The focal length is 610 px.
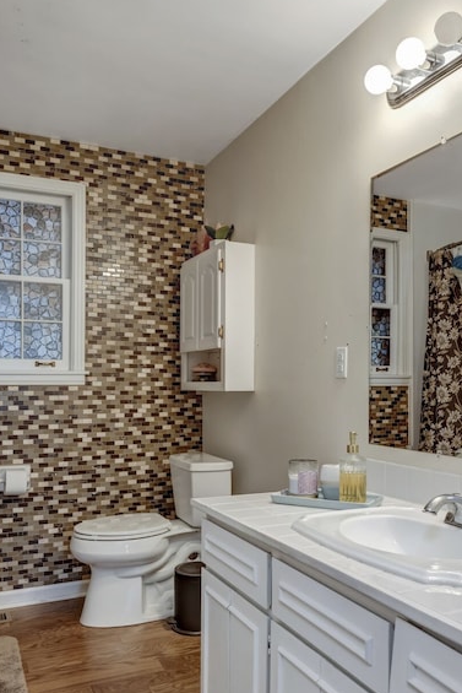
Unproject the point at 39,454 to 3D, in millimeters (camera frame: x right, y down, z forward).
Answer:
(-1026, 587, 3280)

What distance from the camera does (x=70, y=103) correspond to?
2.98m

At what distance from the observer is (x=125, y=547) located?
2872 mm

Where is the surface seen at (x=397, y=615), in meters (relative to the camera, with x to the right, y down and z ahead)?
(0.31, 0.50, 1.10)

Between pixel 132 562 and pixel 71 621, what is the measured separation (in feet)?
1.56

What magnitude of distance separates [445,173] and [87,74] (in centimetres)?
162

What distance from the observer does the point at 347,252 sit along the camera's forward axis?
233cm

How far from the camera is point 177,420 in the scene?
3656mm

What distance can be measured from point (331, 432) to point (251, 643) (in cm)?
96

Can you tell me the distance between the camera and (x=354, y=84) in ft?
7.69

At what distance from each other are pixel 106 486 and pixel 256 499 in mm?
1656

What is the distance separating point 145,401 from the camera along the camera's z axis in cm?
357

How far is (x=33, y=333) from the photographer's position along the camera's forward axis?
3.38 metres

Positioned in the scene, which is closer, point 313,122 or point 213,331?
point 313,122

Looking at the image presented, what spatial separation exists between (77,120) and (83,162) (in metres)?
0.33

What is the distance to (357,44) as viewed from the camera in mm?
2334

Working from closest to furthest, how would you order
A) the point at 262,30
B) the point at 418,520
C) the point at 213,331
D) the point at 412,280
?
the point at 418,520 < the point at 412,280 < the point at 262,30 < the point at 213,331

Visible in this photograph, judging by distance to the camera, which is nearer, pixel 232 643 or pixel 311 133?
pixel 232 643

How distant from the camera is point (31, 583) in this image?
321cm

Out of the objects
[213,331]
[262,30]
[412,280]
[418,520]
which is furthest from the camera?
[213,331]

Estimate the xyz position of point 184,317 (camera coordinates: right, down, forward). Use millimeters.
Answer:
(-263, -157, 3516)

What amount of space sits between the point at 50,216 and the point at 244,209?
1.10 meters

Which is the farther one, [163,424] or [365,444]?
[163,424]
